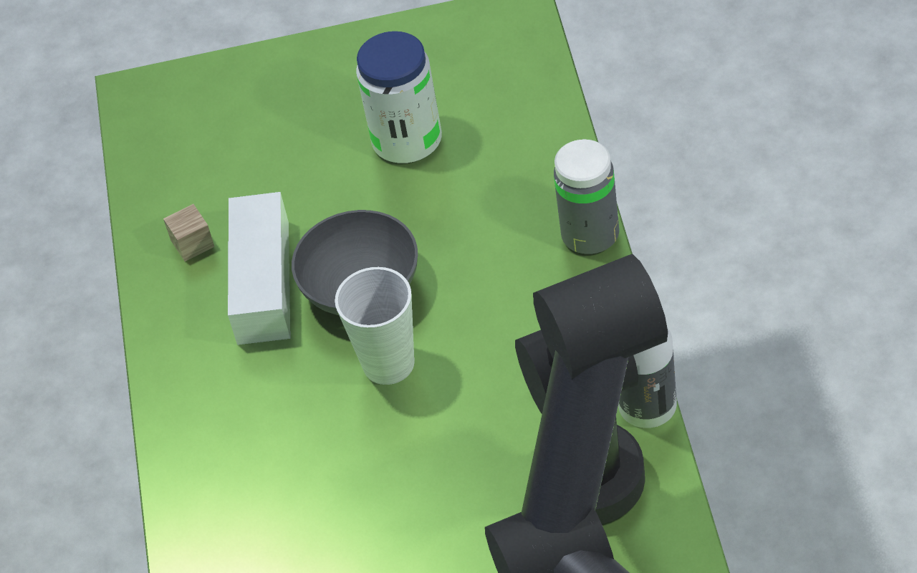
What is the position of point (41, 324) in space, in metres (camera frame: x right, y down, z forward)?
(-0.628, 0.057, 3.368)

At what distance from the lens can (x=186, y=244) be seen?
2.394 metres

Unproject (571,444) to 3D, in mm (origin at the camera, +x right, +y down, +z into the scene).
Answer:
(93, 131, 1848)

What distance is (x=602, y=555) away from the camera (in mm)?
1866

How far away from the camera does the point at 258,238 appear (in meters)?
2.352

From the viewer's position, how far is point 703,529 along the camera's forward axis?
2.125 metres

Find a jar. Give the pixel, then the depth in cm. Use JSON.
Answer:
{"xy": [586, 196], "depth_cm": 227.3}

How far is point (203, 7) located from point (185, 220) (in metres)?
1.429

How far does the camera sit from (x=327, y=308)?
2.295 m

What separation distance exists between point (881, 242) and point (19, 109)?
141.1 centimetres

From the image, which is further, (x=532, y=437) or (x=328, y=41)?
(x=328, y=41)

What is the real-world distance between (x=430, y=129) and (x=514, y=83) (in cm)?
13.8

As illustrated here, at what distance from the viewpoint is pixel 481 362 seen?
228.0cm

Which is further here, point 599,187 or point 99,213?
point 99,213

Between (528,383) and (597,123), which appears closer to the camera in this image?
(528,383)

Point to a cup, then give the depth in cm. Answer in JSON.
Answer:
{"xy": [379, 322], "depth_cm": 228.2}

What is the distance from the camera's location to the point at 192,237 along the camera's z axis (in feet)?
7.846

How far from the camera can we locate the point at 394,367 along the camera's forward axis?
225.1 cm

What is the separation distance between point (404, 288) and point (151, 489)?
0.323 m
